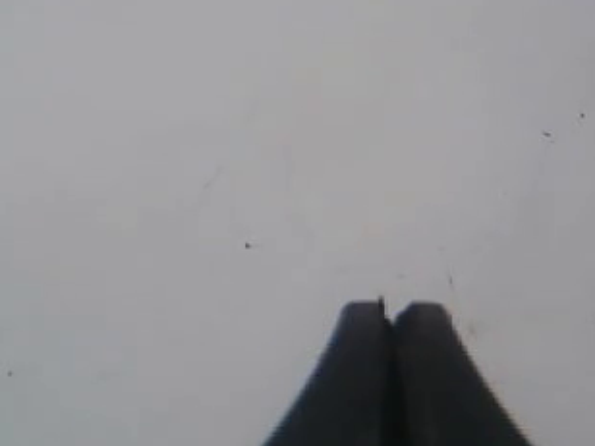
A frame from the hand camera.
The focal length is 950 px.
Question: Give me the range from the camera to the surface at x=491, y=321.
1. 44.7 centimeters 2. 27.0 centimeters
Answer: 2

Question: How far is the surface at x=489, y=182 from where the picture was taken?
1. 48.3 centimeters 2. 30.5 centimeters
Answer: 2

Question: If I'm looking through this camera, how far away is the surface at x=296, y=263?
1. 29.9 centimeters 2. 16.6 centimeters 3. 9.2 centimeters 4. 53.7 centimeters
Answer: 1

Question: In the actual world, the surface at x=509, y=20 is how far from the surface at x=159, y=116?
1. 3.3 centimeters 2. 13.9 centimeters 3. 1.6 centimeters 4. 6.8 centimeters
Answer: 2

Question: What distance separates the surface at x=93, y=66 from the camera?
1. 38.0 centimeters 2. 11.3 centimeters 3. 20.7 centimeters 4. 6.1 centimeters
Answer: 1

